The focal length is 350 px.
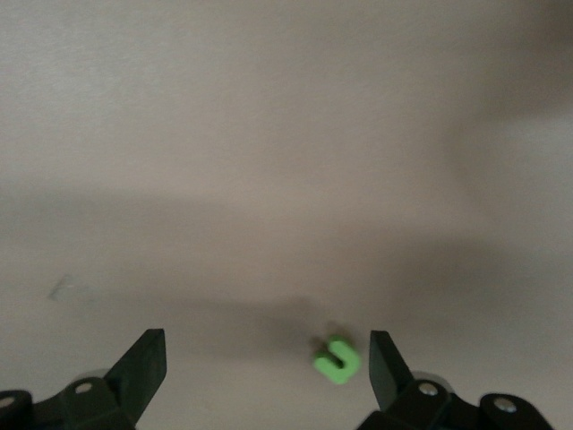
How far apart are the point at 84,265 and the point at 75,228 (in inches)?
0.89

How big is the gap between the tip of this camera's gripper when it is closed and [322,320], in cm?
5.9

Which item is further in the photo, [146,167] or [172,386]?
[172,386]

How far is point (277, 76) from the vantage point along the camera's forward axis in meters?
0.194

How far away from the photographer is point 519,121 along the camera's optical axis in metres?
0.201

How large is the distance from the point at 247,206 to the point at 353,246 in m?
0.067

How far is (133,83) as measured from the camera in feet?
0.628

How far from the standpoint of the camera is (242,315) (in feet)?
0.698

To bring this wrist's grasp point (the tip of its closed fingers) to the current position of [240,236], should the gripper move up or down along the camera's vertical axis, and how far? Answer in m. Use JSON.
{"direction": "up", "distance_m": 0.052}

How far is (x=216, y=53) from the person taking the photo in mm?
191

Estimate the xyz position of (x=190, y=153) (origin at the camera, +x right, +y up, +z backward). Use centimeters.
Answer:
(-5.7, 3.7, -19.8)

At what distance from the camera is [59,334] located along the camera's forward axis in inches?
8.31

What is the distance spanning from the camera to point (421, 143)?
0.660 ft

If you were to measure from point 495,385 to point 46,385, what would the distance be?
0.941 ft

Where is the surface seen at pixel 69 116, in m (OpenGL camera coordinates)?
(-0.123, 0.057, -0.193)

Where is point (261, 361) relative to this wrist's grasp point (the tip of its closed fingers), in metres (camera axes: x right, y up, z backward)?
(-0.007, -0.027, -0.053)

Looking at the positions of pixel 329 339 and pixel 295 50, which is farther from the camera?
pixel 329 339

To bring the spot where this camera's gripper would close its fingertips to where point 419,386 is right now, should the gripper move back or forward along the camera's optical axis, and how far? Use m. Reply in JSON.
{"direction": "back", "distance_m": 0.059}

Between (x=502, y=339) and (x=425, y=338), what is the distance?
0.050m

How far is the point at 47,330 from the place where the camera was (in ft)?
0.691

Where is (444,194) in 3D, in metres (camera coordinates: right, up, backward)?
(0.092, 0.014, -0.206)

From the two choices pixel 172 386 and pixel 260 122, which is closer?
pixel 260 122

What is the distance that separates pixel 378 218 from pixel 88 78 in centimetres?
18.2

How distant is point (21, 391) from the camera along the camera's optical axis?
0.102 m

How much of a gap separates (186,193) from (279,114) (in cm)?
7.0
